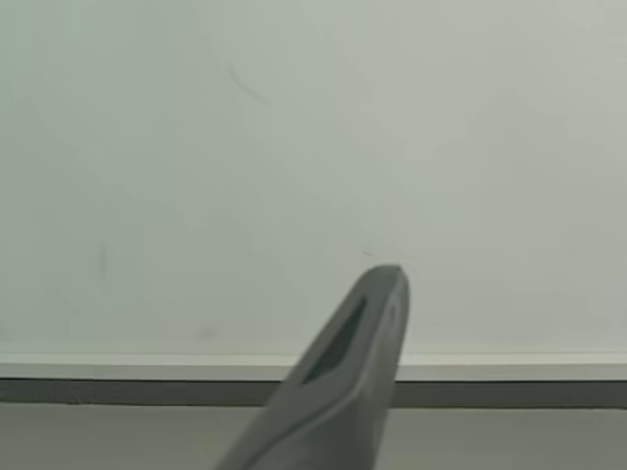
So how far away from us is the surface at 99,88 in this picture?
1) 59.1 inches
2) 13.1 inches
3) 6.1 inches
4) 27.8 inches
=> 4)
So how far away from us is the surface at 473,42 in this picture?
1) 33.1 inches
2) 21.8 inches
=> 2)
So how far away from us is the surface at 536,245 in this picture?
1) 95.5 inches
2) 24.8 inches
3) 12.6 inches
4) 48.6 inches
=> 2)
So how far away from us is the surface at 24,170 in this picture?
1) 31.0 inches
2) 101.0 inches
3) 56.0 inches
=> 1)
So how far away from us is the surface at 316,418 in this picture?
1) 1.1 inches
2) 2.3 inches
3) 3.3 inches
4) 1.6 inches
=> 3)
